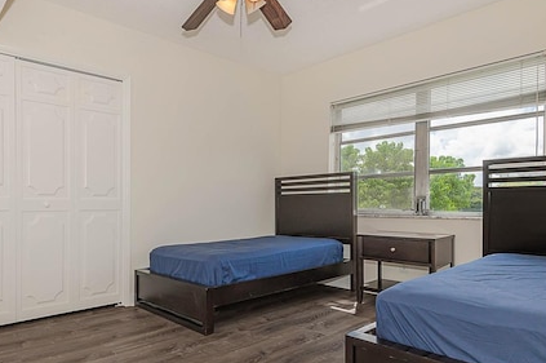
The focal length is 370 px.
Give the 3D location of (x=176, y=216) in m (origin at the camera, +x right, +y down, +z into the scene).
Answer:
(-1.05, 0.38, 3.90)

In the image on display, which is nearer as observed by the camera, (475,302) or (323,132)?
(475,302)

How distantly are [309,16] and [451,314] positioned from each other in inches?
114

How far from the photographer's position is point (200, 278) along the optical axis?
2.86 m

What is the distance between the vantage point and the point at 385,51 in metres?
4.31

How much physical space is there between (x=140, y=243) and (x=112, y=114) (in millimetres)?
1281

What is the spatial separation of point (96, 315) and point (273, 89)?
140 inches

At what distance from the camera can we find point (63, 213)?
3.08 m

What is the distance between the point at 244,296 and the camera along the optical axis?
9.79 feet

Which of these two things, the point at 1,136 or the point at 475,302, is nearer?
the point at 475,302

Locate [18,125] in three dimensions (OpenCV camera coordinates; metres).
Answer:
(-2.09, -0.46, 2.86)

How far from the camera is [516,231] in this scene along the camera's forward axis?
3208 mm

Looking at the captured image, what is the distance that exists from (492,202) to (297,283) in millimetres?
1734

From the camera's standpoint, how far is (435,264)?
11.0ft

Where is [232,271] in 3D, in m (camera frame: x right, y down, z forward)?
(-0.33, 0.72, 2.92)

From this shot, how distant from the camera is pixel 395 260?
11.8 feet

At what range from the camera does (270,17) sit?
111 inches

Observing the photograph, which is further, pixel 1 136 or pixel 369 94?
pixel 369 94

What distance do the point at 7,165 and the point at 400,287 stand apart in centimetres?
296

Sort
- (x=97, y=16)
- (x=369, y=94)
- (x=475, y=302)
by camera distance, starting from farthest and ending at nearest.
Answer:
(x=369, y=94)
(x=97, y=16)
(x=475, y=302)

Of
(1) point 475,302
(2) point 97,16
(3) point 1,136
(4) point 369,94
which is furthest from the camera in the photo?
(4) point 369,94

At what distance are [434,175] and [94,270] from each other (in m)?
3.45

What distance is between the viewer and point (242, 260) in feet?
9.91
